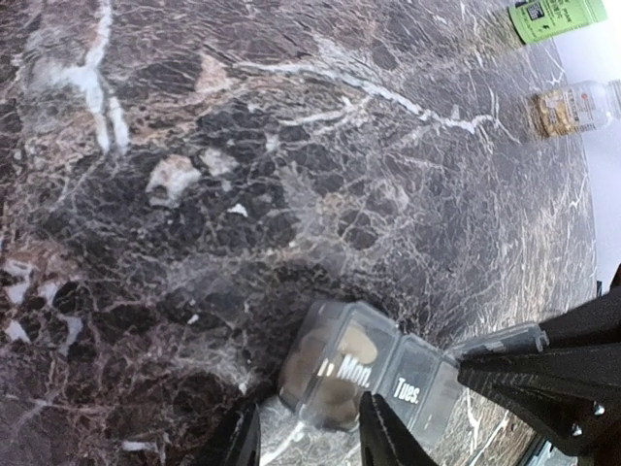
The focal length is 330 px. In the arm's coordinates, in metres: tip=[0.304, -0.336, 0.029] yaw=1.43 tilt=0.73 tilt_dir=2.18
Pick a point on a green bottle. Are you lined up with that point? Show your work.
Green bottle: pixel (539, 19)
Spot straight below the gripper: (310, 410)
Gap right in the picture ≈ 0.273 m
Gap up in the picture ≈ 0.275 m
Picture right, in the arm's axes = (cos(yaw), sin(yaw)) = (cos(1.43), sin(1.43)) = (0.140, 0.990)
Picture up, in the arm's axes = (-sin(yaw), cos(yaw)) = (-0.990, 0.140)
Move = gap right * picture right + gap up * picture up = 0.273 * (0.140, 0.990) + 0.275 * (-0.990, 0.140) = (-0.234, 0.309) m
New position = tip + move = (0.304, -0.336) + (-0.234, 0.309) = (0.070, -0.027) m
Distance to move = sqrt((-0.234)^2 + 0.309^2) = 0.388 m
Lined up (within 0.02 m)? 0.388 >= 0.02, so no
